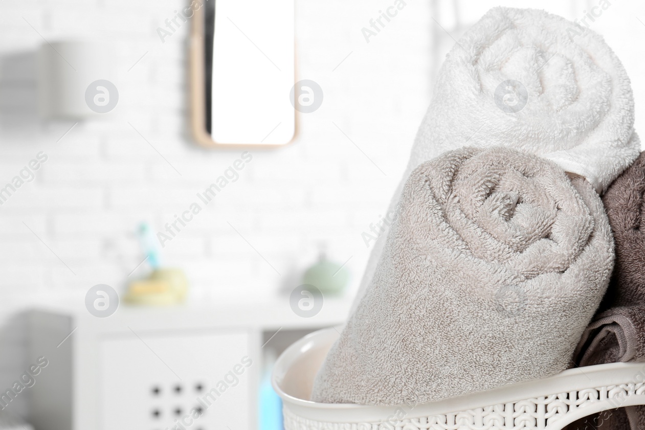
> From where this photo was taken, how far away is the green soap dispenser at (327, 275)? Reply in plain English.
The camera is separated from the green soap dispenser at (327, 275) by 1.71 m.
